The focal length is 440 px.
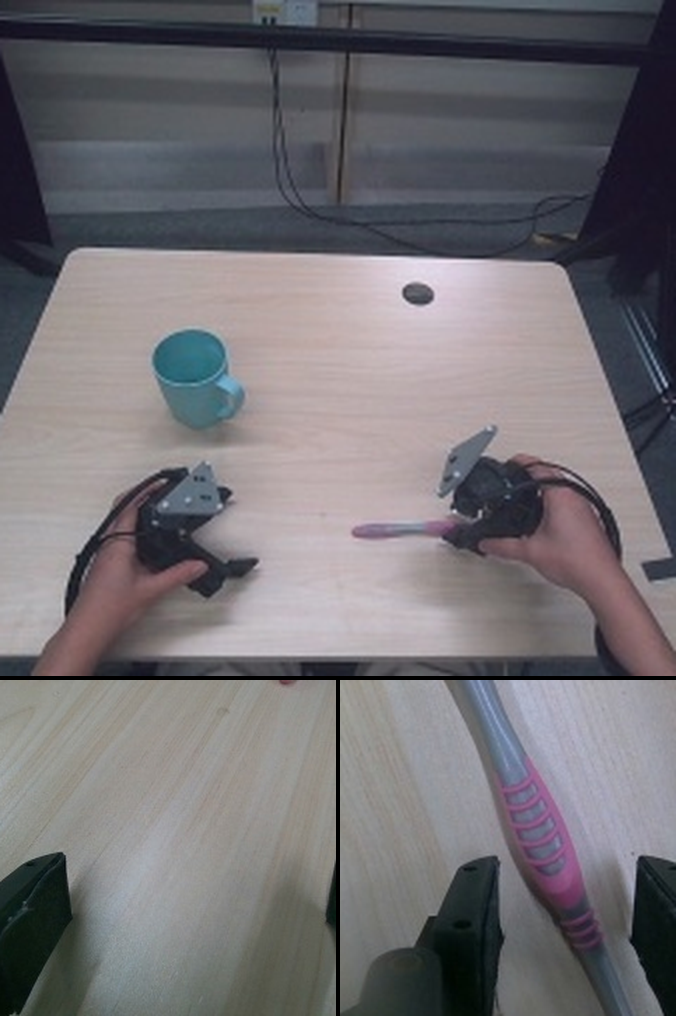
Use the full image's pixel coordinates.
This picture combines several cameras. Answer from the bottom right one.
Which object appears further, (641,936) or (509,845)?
(509,845)

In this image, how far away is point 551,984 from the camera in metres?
0.117

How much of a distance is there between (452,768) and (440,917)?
55 mm

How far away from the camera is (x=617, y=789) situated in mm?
121

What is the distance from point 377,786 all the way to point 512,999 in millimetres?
68

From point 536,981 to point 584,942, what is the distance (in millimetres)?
17

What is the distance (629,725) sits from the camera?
0.399ft

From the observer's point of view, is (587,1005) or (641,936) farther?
(587,1005)

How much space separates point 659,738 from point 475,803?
5.5cm

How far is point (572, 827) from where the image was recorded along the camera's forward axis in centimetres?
11.9

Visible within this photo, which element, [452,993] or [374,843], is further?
[374,843]

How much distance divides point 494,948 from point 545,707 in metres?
0.070

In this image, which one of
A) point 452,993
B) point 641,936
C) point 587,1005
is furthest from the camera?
point 587,1005

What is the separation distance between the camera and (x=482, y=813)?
11.9 centimetres

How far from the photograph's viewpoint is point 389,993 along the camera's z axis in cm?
6.2

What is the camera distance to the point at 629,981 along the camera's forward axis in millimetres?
118

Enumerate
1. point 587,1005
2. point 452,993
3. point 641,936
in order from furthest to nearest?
point 587,1005 > point 641,936 > point 452,993

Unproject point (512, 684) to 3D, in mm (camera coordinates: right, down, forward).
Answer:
(2, -45, 122)

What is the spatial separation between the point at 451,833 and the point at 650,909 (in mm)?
57

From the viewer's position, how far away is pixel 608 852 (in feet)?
0.392

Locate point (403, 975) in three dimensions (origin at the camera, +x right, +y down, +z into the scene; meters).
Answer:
(-0.016, 0.019, 0.065)

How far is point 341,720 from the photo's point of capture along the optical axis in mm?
119

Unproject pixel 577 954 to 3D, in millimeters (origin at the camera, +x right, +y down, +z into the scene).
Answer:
(19, 29, 117)
